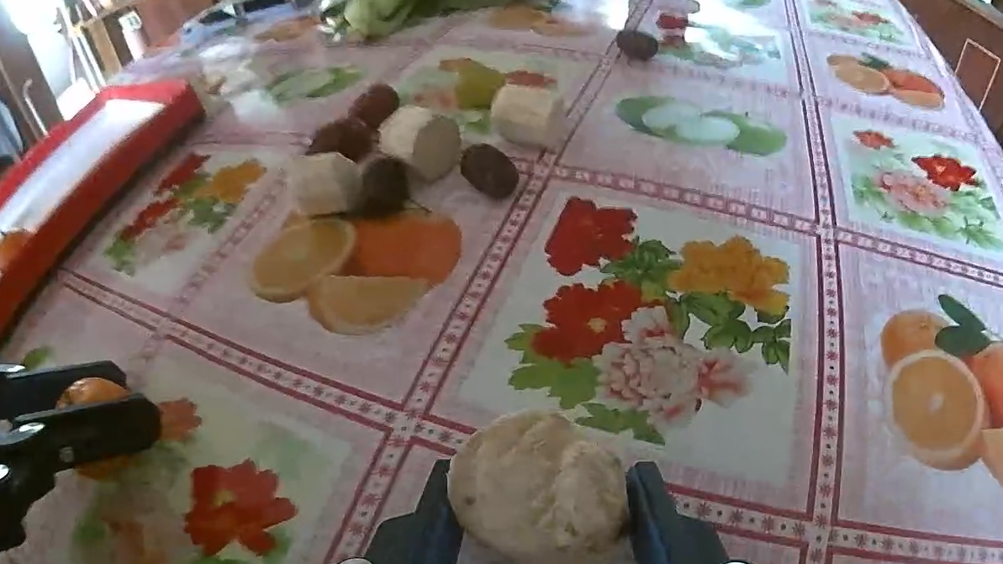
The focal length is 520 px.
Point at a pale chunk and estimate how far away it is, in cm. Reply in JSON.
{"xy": [544, 497], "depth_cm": 9.8}
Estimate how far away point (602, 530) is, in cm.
9.6
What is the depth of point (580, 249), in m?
0.18
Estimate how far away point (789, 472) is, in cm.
13.0
